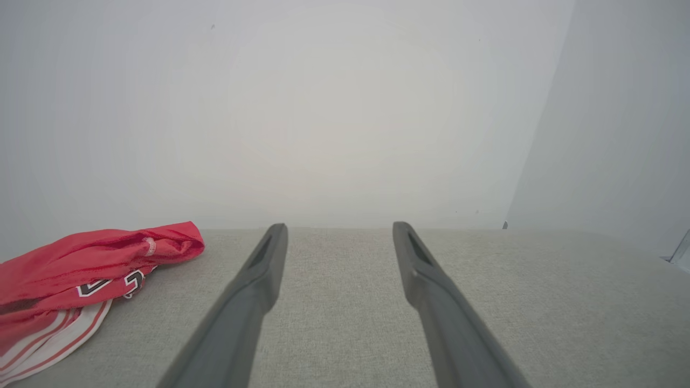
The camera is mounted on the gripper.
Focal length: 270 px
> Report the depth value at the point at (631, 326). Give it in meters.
Approx. 0.285 meters
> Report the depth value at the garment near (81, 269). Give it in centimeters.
Approx. 25.8 centimeters
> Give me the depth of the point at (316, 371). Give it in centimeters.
Approx. 22.8 centimeters
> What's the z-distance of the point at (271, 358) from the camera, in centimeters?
Approx. 23.7 centimeters
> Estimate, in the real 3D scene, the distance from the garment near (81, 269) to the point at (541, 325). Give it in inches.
Approx. 19.2 inches
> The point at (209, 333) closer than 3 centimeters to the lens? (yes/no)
No
